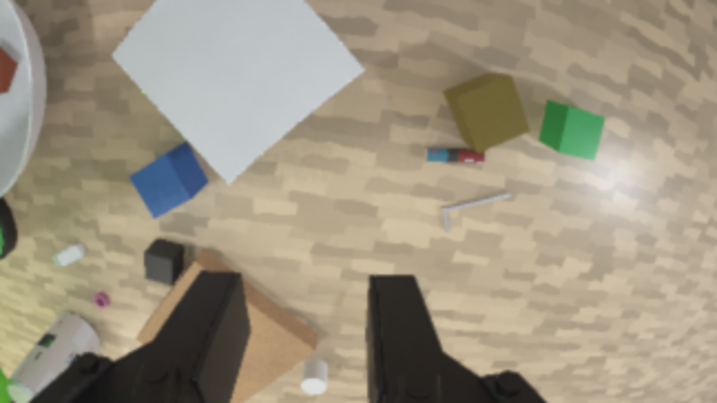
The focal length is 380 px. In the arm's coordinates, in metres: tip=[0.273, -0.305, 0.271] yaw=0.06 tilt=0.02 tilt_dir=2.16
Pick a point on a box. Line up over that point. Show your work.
Box: at (233, 56)
Going straight down, the gripper lands at: (337, 135)
Gap right in the picture ≈ -0.056 m
Gap up in the picture ≈ 0.059 m
Picture right, in the arm's axes = (cos(yaw), sin(yaw)) = (cos(0.06), sin(0.06)) = (0.998, 0.060)
Picture up, in the arm's axes = (-sin(yaw), cos(yaw)) = (-0.060, 0.998)
Move = gap right * picture right + gap up * picture up = -0.056 * (0.998, 0.060) + 0.059 * (-0.060, 0.998) = (-0.059, 0.056) m
New position = tip + move = (0.273, -0.305) + (-0.059, 0.056) = (0.214, -0.249) m
Distance to move = sqrt((-0.059)^2 + 0.056^2) = 0.081 m
Already lined up (within 0.02 m)? 0.081 >= 0.02, so no
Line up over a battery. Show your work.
Battery: at (454, 156)
Going straight down, the gripper lands at: (337, 135)
Gap right in the picture ≈ 0.085 m
Gap up in the picture ≈ -0.009 m
Picture right, in the arm's axes = (cos(yaw), sin(yaw)) = (cos(0.06), sin(0.06)) = (0.998, 0.060)
Picture up, in the arm's axes = (-sin(yaw), cos(yaw)) = (-0.060, 0.998)
Move = gap right * picture right + gap up * picture up = 0.085 * (0.998, 0.060) + (-0.009) * (-0.060, 0.998) = (0.085, -0.004) m
New position = tip + move = (0.273, -0.305) + (0.085, -0.004) = (0.358, -0.309) m
Distance to move = sqrt(0.085^2 + (-0.004)^2) = 0.085 m
Already lined up (within 0.02 m)? 0.085 >= 0.02, so no
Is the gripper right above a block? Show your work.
Block: at (487, 111)
Going straight down, the gripper lands at: (337, 135)
Gap right in the picture ≈ 0.095 m
Gap up in the picture ≈ 0.029 m
Picture right, in the arm's axes = (cos(yaw), sin(yaw)) = (cos(0.06), sin(0.06)) = (0.998, 0.060)
Picture up, in the arm's axes = (-sin(yaw), cos(yaw)) = (-0.060, 0.998)
Move = gap right * picture right + gap up * picture up = 0.095 * (0.998, 0.060) + 0.029 * (-0.060, 0.998) = (0.093, 0.035) m
New position = tip + move = (0.273, -0.305) + (0.093, 0.035) = (0.366, -0.270) m
Distance to move = sqrt(0.093^2 + 0.035^2) = 0.099 m
Lined up (within 0.02 m)? 0.099 >= 0.02, so no
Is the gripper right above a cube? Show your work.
Cube: at (169, 180)
Going straight down, the gripper lands at: (337, 135)
Gap right in the picture ≈ -0.116 m
Gap up in the picture ≈ -0.021 m
Picture right, in the arm's axes = (cos(yaw), sin(yaw)) = (cos(0.06), sin(0.06)) = (0.998, 0.060)
Picture up, in the arm's axes = (-sin(yaw), cos(yaw)) = (-0.060, 0.998)
Move = gap right * picture right + gap up * picture up = -0.116 * (0.998, 0.060) + (-0.021) * (-0.060, 0.998) = (-0.115, -0.028) m
New position = tip + move = (0.273, -0.305) + (-0.115, -0.028) = (0.158, -0.333) m
Distance to move = sqrt((-0.115)^2 + (-0.028)^2) = 0.118 m
Lined up (within 0.02 m)? 0.118 >= 0.02, so no
